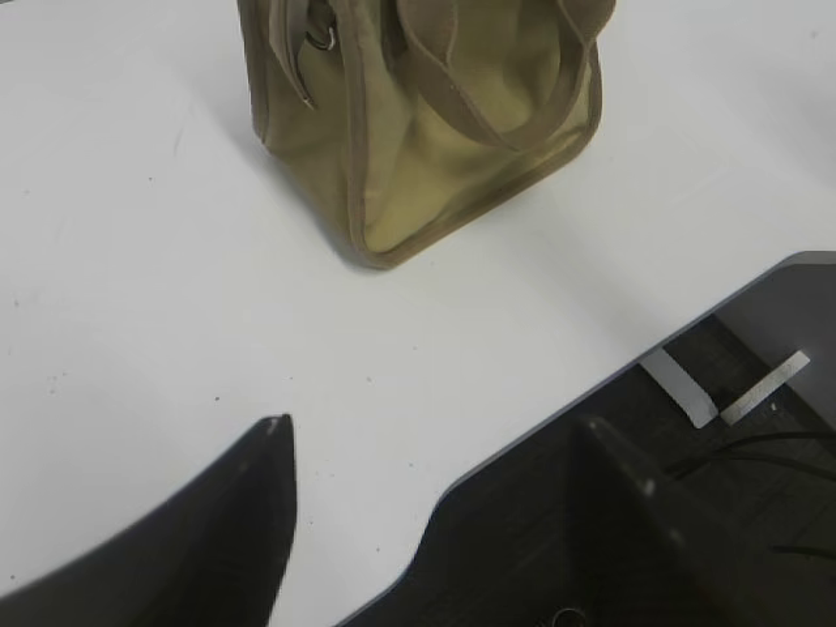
Lateral shift needed to align the end effector with the bag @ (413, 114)? I need it in centimetres.
=> Best guess: 0.7 centimeters to the left.
By how much should the gripper move forward to bring its tips level with the bag? I need it in centimetres.
=> 27.3 centimeters from the fingertips.
Gripper-frame vertical error to the bag? I need it in centimetres.
=> Roughly 4.0 centimeters up.
